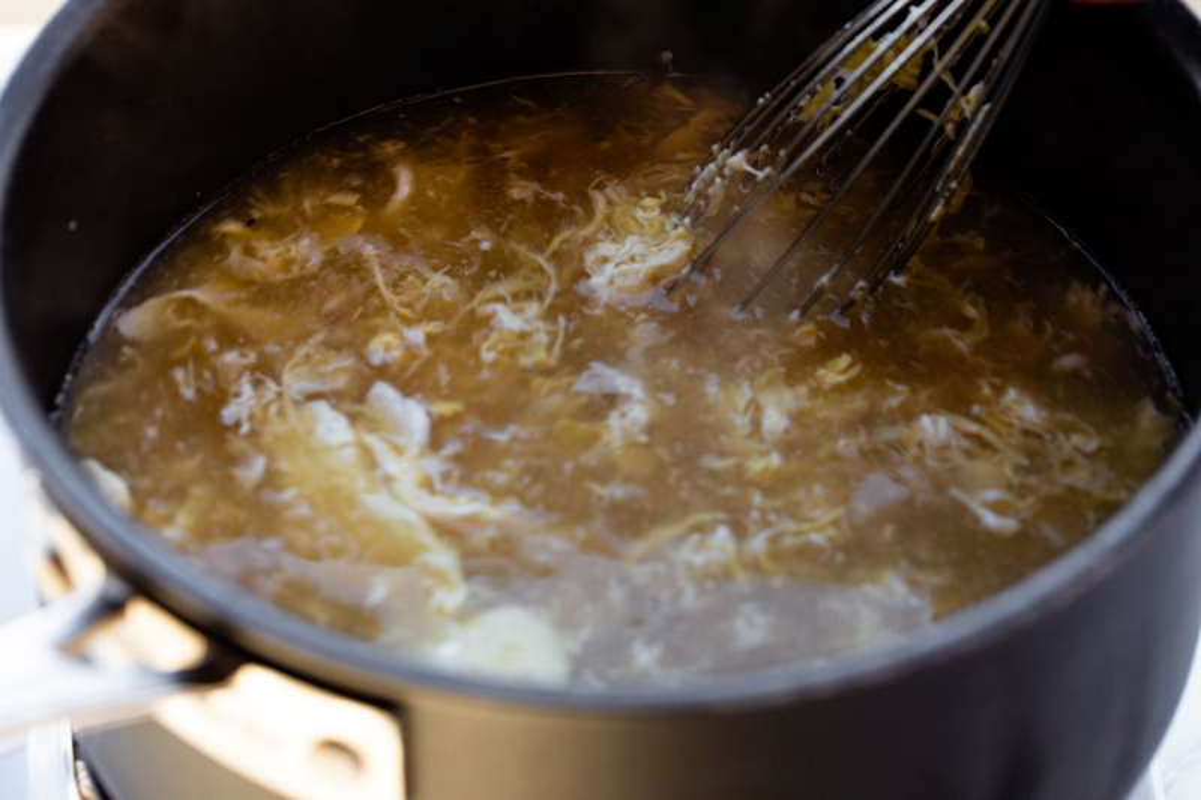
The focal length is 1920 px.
[request] How far away does the shredded egg in broth sit from the point where this was shot? In mm, please.
[reply] Close to 342 mm.
[request] What's the distance to pixel (x=455, y=467) from the camera position? In mm, please.
[reply] It's about 331 mm away.
[request] I'd like the distance from the camera to pixel (x=195, y=656). In mm, please.
[reply] The depth is 257 mm.
[request] How far does the camera sit from pixel (x=367, y=436)? In mm, please.
[reply] Depth: 337 mm.
